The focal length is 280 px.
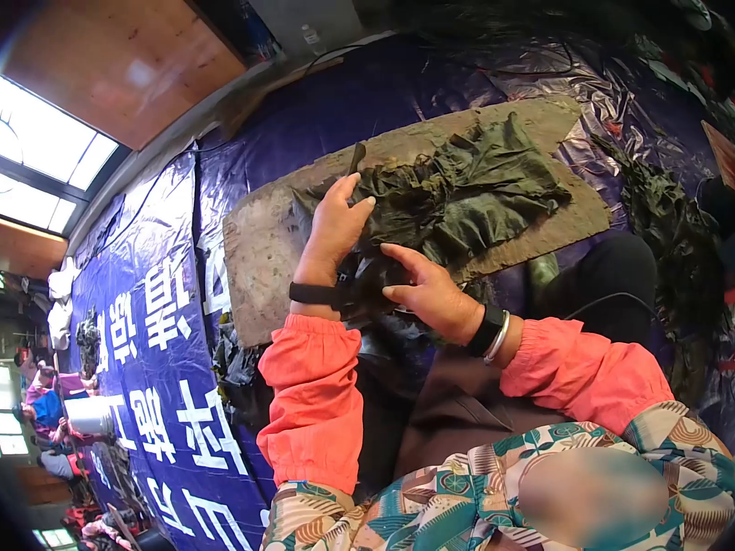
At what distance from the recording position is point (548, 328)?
26.5cm

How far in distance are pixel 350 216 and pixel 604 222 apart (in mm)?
421

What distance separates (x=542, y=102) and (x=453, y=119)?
0.676ft

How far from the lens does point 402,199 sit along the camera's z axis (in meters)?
0.427

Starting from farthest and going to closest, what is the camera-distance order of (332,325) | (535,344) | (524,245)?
1. (524,245)
2. (332,325)
3. (535,344)

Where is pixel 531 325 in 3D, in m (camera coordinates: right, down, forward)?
(0.185, 0.057, 0.278)

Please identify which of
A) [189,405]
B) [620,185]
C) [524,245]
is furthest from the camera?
[189,405]

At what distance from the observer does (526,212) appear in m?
0.383

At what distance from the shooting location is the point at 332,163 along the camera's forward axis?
48.5cm

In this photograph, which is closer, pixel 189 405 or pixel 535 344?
pixel 535 344

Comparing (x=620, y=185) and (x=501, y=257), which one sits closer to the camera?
(x=501, y=257)

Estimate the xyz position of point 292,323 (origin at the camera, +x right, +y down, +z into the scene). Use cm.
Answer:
(-8.4, 5.4, 30.8)

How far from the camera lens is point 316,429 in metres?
0.256

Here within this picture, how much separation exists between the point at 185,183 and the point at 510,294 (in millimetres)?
1528

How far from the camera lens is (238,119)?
1.193m

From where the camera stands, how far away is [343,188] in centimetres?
36.3

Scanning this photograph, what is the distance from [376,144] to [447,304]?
32.6 centimetres

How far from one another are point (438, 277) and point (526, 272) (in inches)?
21.44

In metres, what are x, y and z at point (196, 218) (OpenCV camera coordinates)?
(-0.800, -0.265, 1.124)

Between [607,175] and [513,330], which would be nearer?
[513,330]

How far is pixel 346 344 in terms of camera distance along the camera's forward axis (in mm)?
317

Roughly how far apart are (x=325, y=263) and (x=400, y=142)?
0.281 m

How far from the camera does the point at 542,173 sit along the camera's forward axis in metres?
0.374
